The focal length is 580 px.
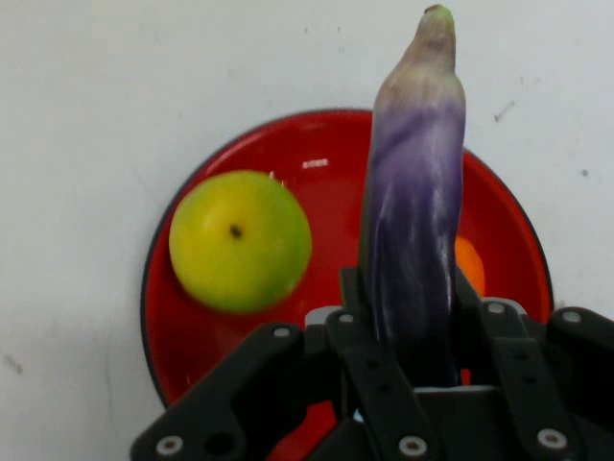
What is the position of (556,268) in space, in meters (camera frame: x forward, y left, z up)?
(0.371, -0.158, -0.025)

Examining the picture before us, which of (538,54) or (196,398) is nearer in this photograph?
(196,398)

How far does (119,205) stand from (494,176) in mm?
239

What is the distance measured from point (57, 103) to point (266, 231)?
0.188 meters

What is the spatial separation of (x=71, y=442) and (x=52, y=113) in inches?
8.29

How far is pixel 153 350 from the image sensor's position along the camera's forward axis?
0.327 m

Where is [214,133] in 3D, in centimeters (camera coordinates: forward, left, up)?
(39.2, 6.3, 6.5)

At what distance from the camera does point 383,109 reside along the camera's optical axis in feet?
0.524

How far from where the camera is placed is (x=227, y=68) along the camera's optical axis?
1.337 feet

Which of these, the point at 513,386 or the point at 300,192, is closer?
the point at 513,386

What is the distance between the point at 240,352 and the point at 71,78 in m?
0.333

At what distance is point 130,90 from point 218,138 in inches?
2.77

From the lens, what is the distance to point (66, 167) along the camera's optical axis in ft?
1.250

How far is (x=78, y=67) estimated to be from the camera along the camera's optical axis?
0.404m

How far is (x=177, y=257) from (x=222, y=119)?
0.391ft

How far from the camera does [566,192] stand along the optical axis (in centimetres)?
38.7

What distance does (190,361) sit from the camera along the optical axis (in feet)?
1.099

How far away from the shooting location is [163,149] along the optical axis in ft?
1.271

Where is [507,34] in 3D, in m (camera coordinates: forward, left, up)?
(0.424, -0.145, 0.142)

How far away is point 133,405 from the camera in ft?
1.110
